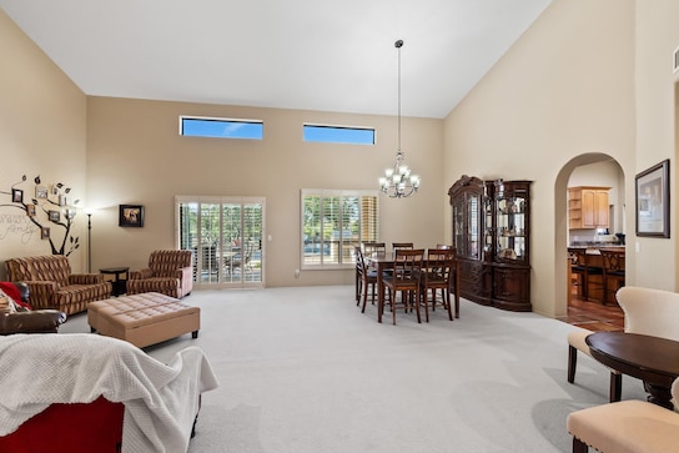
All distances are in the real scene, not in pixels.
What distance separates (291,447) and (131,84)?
727 centimetres

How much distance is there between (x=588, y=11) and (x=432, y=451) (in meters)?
5.79

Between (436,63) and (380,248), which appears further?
(380,248)

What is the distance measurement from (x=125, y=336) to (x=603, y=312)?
273 inches

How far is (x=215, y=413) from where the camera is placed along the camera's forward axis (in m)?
2.37

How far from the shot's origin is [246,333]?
4.17m

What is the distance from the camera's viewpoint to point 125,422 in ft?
4.22

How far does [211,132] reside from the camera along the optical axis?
23.4 ft

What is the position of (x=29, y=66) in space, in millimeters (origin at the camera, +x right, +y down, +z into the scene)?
(-5031, -2588, 4898)

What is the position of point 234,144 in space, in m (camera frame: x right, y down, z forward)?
(-2.48, -1.92, 7.19)

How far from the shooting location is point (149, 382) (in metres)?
1.33

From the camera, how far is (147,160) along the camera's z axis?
268 inches

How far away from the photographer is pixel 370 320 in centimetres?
479

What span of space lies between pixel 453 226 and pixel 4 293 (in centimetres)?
744

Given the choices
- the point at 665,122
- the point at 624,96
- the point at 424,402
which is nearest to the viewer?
the point at 424,402

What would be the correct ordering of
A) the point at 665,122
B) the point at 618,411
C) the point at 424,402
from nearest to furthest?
the point at 618,411, the point at 424,402, the point at 665,122

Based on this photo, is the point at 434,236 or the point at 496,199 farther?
the point at 434,236

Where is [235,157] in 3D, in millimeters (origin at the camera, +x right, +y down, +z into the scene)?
(-2450, -1605, 7204)

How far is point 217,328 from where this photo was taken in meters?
4.34

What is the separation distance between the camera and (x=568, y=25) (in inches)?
187

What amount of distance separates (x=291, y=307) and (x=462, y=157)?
17.2ft

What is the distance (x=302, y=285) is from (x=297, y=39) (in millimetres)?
5132

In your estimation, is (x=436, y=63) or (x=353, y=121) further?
(x=353, y=121)
